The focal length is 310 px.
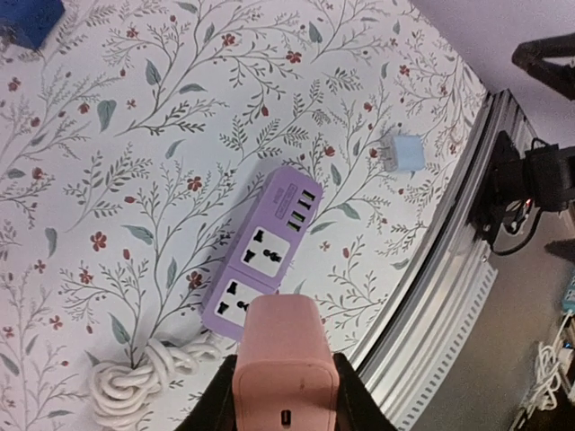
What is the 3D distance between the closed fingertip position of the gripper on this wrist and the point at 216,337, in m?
0.199

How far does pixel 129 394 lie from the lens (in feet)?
0.668

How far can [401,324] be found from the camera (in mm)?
337

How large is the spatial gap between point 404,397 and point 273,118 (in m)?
0.378

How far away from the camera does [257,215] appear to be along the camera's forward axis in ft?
0.850

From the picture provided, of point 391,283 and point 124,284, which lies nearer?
point 124,284

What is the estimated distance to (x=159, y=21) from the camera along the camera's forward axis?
27.1 cm

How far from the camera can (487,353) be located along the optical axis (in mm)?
387

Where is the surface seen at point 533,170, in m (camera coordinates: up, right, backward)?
(0.054, 0.328, -0.311)

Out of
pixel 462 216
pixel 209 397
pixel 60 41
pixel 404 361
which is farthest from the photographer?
pixel 462 216

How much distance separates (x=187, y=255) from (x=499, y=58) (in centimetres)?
58.8

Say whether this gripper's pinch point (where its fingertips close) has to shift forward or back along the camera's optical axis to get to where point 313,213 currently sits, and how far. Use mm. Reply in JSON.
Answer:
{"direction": "forward", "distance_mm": 183}

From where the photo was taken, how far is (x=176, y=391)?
251mm

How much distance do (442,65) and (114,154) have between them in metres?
0.461

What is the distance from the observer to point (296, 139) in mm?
309

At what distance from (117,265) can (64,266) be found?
54 mm

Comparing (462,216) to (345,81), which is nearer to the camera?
(345,81)

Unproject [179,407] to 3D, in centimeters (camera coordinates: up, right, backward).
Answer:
(-19.5, -10.5, -24.9)

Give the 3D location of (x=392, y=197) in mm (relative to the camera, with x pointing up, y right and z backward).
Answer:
(16, 124, -341)

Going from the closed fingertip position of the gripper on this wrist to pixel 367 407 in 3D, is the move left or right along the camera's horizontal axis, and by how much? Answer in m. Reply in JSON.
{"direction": "right", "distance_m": 0.020}

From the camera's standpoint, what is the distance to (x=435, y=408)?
347 millimetres

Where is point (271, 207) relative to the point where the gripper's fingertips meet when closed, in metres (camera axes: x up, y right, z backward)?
(0.055, -0.011, -0.171)

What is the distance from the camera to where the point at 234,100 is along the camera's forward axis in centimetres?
29.1

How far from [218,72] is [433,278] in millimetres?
350

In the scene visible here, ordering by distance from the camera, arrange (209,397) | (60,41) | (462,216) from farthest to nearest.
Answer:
1. (462,216)
2. (60,41)
3. (209,397)

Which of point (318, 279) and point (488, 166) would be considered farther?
point (488, 166)

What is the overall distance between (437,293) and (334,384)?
1.135 ft
